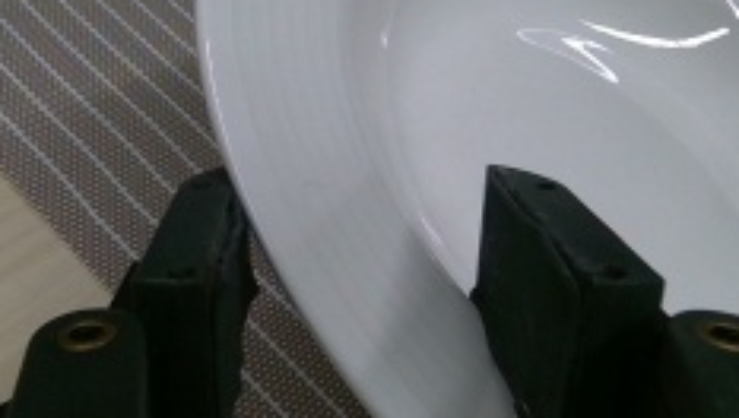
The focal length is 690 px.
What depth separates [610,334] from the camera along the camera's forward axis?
0.246ft

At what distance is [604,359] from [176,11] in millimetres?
242

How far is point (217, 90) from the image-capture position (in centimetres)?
9.3

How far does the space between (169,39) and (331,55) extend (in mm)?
168

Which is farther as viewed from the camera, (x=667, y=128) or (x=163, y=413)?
(x=667, y=128)

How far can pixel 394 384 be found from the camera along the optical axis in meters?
0.085

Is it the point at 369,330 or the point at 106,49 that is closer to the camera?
the point at 369,330

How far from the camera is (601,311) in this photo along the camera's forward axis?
74 mm

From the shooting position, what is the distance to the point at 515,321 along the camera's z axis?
88 millimetres

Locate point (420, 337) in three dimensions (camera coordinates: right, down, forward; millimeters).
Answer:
(6, 17, 91)

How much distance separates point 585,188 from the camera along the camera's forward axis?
0.175 m

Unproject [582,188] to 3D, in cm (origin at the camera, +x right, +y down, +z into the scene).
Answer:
(5.2, -0.5, 17.5)

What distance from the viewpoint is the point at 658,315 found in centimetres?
7.5

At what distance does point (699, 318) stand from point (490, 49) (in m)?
0.118

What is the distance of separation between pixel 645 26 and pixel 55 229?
0.594 feet

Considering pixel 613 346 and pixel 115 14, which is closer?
pixel 613 346

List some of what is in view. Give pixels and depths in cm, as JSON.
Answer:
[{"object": "plate", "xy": [464, 49], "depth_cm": 17.5}]

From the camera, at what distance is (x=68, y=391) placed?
0.060 meters
